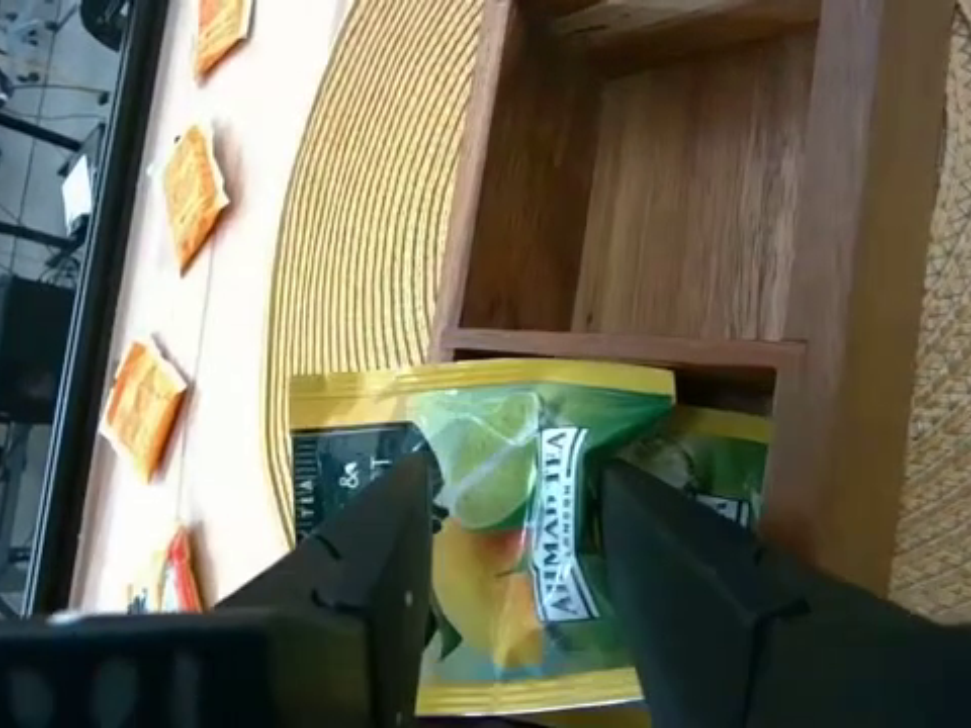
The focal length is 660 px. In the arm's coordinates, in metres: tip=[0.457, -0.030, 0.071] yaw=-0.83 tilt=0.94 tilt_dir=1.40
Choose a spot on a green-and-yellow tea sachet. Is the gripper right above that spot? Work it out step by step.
Green-and-yellow tea sachet: at (518, 413)
Spot straight below the gripper: (533, 486)
Offset right in the picture ≈ -0.002 m
Offset up in the picture ≈ 0.013 m
Picture right, in the arm's axes = (cos(yaw), sin(yaw)) = (cos(-0.83), sin(-0.83)) = (0.675, -0.738)
Picture up, in the arm's axes = (-sin(yaw), cos(yaw)) = (0.738, 0.675)
Move = offset right × picture right + offset up × picture up = -0.002 × (0.675, -0.738) + 0.013 × (0.738, 0.675) = (0.008, 0.010) m
Goal = tip + move = (0.457, -0.030) + (0.008, 0.010) = (0.465, -0.020) m
Length of the move = √(0.008² + 0.010²) = 0.013 m
Lined up (within 0.02 m)? 0.013 < 0.02, so yes
